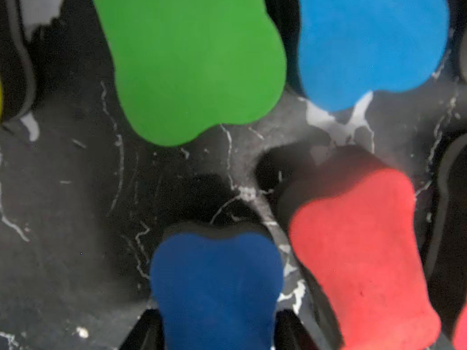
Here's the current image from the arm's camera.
Please estimate the fingertips' distance from the red neighbour at (365, 265). In centimeters, please.
Answer: 5
